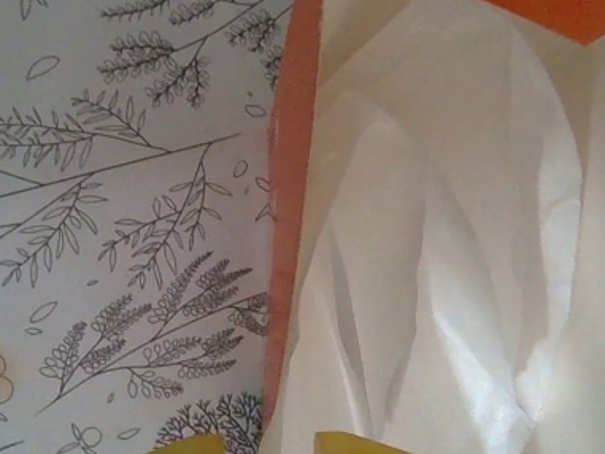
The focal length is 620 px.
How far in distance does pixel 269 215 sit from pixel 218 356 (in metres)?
0.05

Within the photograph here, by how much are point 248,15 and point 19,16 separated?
7.5cm

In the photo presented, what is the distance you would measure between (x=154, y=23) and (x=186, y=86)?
24 millimetres

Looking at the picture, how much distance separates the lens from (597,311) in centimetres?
9.7

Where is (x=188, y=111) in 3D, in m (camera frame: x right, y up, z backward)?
(-0.038, 0.038, -0.202)

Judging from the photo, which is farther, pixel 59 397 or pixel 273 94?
pixel 273 94

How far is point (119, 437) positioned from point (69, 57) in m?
0.12

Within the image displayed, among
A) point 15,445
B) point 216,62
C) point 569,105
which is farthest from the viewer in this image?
point 216,62

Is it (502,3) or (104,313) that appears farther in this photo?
(104,313)

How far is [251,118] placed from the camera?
20.8 cm

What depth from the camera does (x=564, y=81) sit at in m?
0.09

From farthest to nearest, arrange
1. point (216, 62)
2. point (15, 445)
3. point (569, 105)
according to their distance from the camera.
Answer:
point (216, 62)
point (15, 445)
point (569, 105)

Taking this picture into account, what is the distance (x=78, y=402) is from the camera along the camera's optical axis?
180 millimetres

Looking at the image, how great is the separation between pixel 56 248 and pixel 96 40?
0.07 m

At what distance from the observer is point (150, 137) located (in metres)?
0.20

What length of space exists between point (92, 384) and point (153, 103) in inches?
3.55

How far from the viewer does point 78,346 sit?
183 millimetres

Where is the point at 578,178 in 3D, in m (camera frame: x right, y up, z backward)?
(0.040, 0.007, -0.093)

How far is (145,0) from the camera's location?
20.3cm

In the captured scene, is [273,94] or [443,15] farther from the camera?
[273,94]

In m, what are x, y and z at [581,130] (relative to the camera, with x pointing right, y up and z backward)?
(0.041, 0.014, -0.093)

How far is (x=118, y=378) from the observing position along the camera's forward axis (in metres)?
0.18

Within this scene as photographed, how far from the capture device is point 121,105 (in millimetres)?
196
